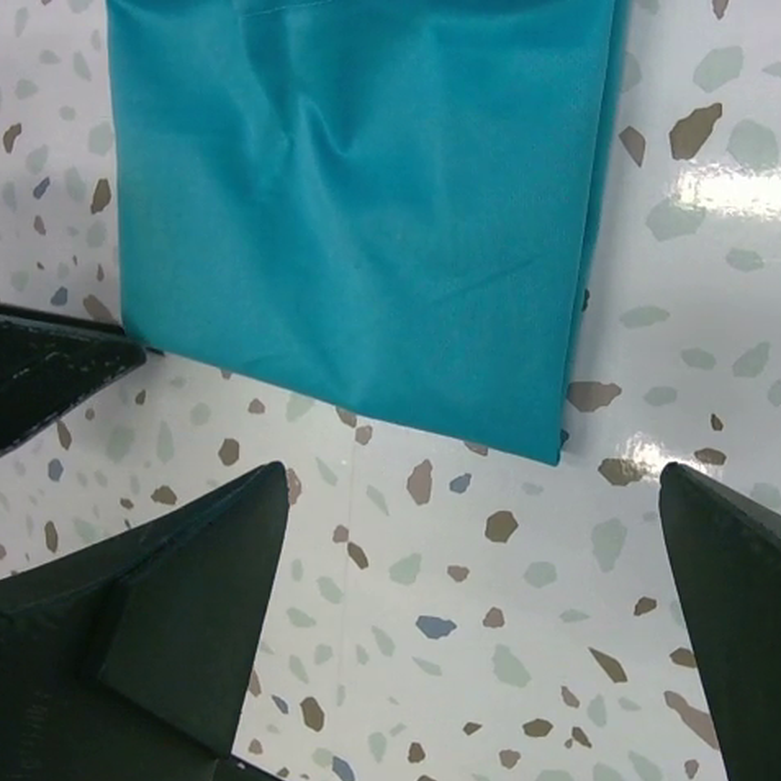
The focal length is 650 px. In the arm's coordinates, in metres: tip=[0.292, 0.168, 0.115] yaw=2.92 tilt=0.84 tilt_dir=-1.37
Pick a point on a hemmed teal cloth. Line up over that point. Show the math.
Hemmed teal cloth: pixel (361, 180)
Where the gripper would land: (588, 418)
Offset right in the picture ≈ -0.085 m
Offset up in the picture ≈ 0.090 m
Picture right, in the arm's axes = (cos(yaw), sin(yaw)) = (cos(2.92), sin(2.92)) = (-0.976, 0.220)
Picture up, in the arm's axes = (-sin(yaw), cos(yaw)) = (-0.220, -0.976)
Move = offset right × picture right + offset up × picture up = -0.085 × (-0.976, 0.220) + 0.090 × (-0.220, -0.976) = (0.063, -0.107) m
Goal = tip + move = (0.292, 0.168) + (0.063, -0.107) = (0.355, 0.061) m
Length of the move = √(0.063² + (-0.107)²) = 0.124 m
Lined up already (within 0.02 m)? 0.124 ≥ 0.02, so no
